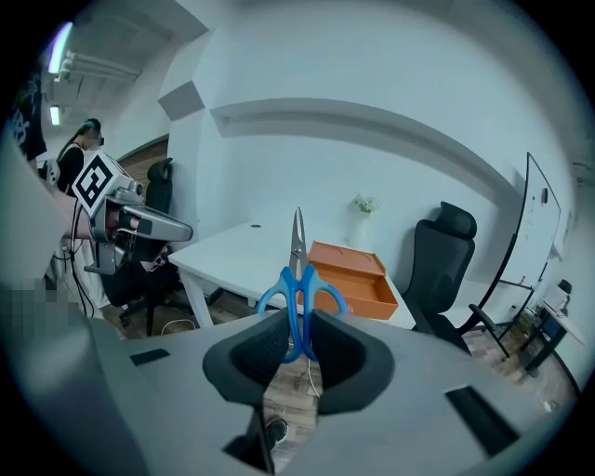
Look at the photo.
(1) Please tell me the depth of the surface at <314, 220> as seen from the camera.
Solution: Somewhere near 0.888 meters.
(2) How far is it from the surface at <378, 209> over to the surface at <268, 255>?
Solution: Looks like 0.706 meters.
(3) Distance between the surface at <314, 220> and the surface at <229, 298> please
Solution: About 1.141 meters apart.
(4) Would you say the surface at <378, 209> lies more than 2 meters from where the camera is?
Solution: no
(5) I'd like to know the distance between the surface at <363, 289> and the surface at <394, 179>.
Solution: About 0.700 meters apart.
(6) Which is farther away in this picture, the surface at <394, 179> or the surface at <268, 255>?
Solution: the surface at <394, 179>
